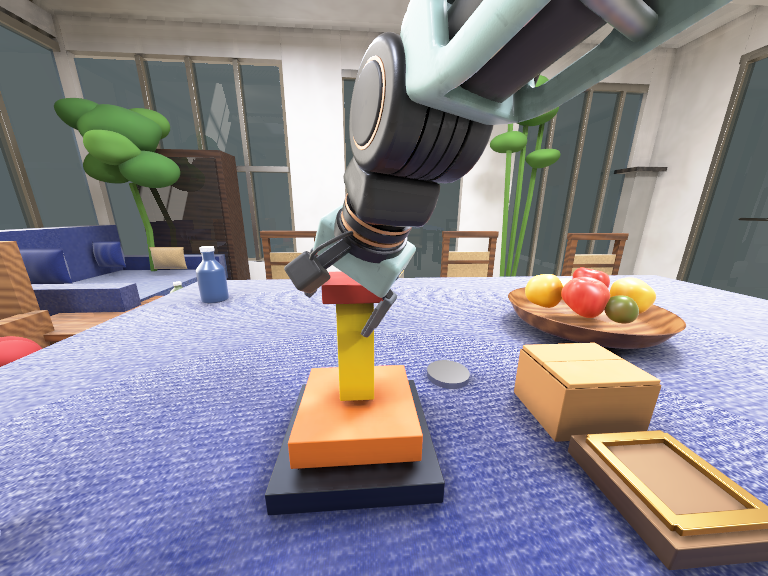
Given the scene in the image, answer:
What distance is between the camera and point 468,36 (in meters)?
0.102

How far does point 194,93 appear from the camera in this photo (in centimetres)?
307.0

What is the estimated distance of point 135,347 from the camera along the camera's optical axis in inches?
29.63

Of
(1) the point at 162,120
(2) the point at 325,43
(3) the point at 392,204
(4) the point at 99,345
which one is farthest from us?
(2) the point at 325,43

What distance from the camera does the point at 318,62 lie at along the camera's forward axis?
10.108 ft

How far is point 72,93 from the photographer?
299.0 cm

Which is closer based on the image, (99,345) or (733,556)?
(733,556)

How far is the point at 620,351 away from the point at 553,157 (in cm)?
266.7

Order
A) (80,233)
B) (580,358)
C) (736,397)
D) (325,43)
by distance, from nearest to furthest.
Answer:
(580,358)
(736,397)
(80,233)
(325,43)

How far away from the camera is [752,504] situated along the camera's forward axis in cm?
31.5

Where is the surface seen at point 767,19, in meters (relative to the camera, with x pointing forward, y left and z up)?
(2.579, -3.572, 2.501)

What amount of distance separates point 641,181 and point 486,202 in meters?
1.984

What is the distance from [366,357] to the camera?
38.5 cm

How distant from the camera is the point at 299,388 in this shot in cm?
58.5

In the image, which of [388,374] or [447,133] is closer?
[447,133]

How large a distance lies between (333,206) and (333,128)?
0.884m

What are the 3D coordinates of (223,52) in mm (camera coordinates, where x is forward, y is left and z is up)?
(2992, 1734, 2544)

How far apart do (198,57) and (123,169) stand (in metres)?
1.606

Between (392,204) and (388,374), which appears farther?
(388,374)

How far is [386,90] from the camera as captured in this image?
0.149m

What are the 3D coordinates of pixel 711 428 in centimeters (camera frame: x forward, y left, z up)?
(48.4, -57.2, -24.5)

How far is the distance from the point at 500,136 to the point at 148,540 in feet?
11.187

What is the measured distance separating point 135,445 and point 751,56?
17.047 feet
